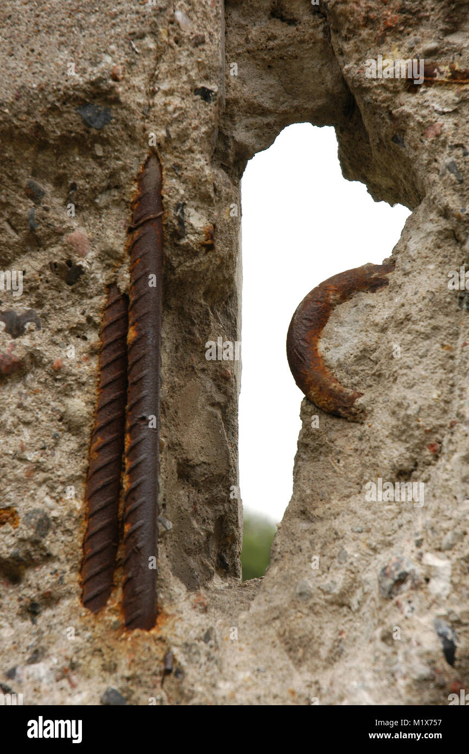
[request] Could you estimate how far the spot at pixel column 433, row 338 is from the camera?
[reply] Approximately 19.4 in
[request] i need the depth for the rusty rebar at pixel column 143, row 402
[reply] Approximately 19.3 in
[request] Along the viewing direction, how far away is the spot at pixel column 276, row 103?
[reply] Approximately 21.6 in
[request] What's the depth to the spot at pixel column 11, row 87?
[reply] Approximately 19.7 in
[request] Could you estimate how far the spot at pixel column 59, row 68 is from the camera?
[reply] Approximately 19.8 in
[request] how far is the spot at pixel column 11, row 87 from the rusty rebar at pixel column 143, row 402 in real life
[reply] Approximately 6.8 in
